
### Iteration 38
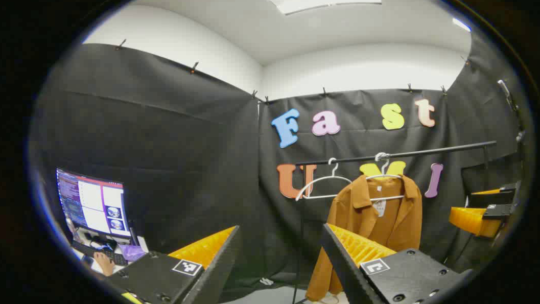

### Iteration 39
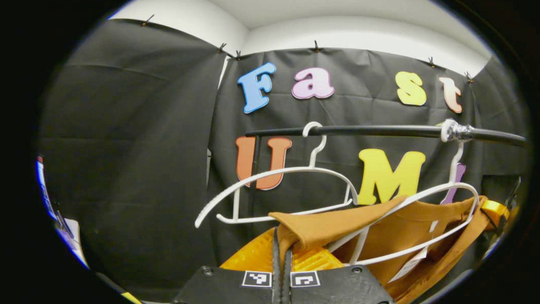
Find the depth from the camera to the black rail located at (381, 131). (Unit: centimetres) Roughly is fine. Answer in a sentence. The scene depth at the black rail located at (381, 131) is 18 cm.
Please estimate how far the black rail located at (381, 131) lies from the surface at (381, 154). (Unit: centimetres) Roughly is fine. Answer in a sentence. The estimated distance from the surface at (381, 154) to the black rail located at (381, 131) is 50 cm.
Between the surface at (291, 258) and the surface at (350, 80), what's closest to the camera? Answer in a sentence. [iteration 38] For the surface at (291, 258) versus the surface at (350, 80), closer to the camera is the surface at (291, 258).
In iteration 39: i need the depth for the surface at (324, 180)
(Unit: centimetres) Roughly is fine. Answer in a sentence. The distance from the camera to the surface at (324, 180) comes out to 68 cm.
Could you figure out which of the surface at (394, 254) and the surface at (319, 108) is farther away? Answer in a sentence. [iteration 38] Given the surface at (394, 254) and the surface at (319, 108), the farther one from the lens is the surface at (319, 108).
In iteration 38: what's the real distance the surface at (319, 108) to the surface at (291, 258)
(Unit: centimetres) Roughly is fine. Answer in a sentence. The actual distance between the surface at (319, 108) and the surface at (291, 258) is close to 143 cm.
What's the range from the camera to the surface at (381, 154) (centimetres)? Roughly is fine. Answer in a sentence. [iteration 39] From the lens, the surface at (381, 154) is about 57 cm away.
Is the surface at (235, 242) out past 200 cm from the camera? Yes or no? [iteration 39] no
